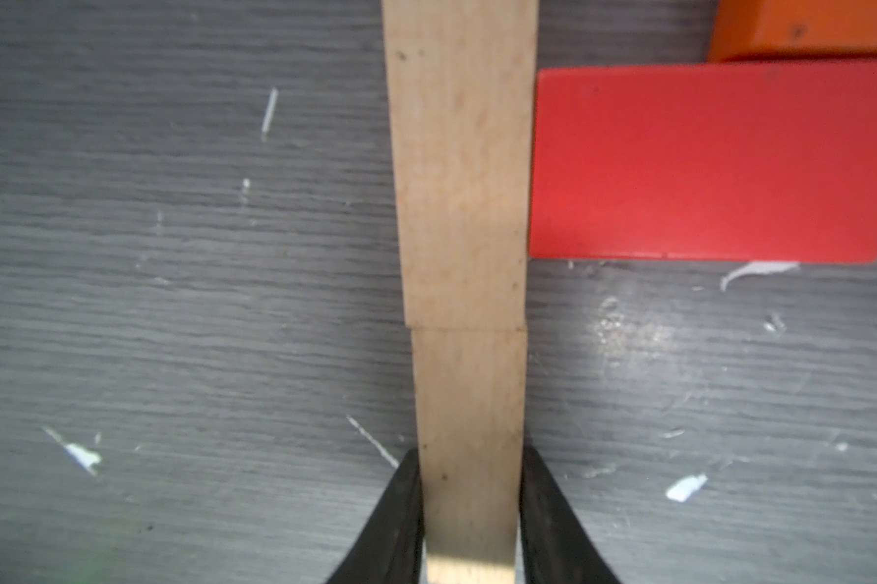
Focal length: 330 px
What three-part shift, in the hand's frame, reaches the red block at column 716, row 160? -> right by 0.041 m; up by 0.080 m; back by 0.005 m
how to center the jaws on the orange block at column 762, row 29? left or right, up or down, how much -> right by 0.045 m; up by 0.098 m
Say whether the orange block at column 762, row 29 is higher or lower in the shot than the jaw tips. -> higher
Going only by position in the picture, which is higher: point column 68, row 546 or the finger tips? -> the finger tips
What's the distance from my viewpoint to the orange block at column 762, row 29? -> approx. 0.050 m
